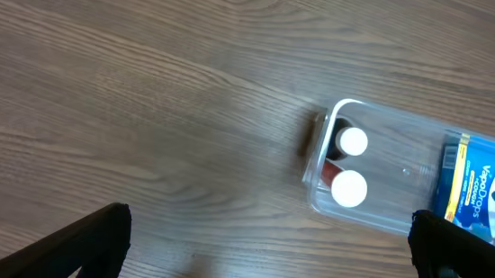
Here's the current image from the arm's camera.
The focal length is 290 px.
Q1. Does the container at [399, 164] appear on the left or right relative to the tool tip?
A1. Right

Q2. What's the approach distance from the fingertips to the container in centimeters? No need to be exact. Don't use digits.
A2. Twenty-nine centimetres

